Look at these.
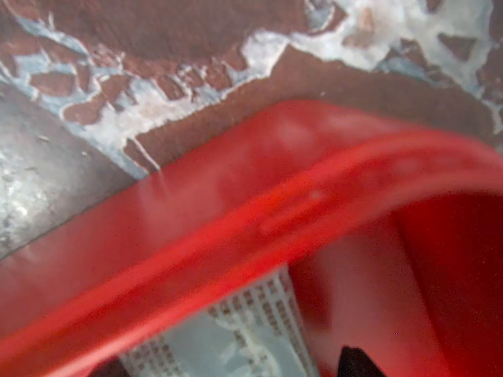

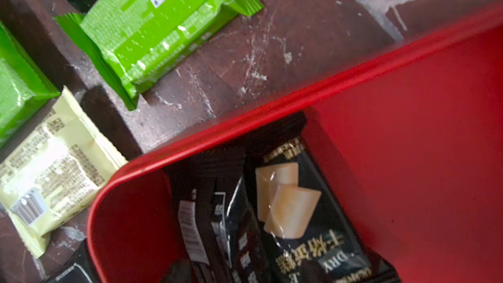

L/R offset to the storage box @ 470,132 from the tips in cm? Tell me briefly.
Roughly 9.6 centimeters to the right.
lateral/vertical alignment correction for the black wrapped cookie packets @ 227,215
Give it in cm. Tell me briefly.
Move 0.7 centimeters to the left and 1.0 centimeters up.
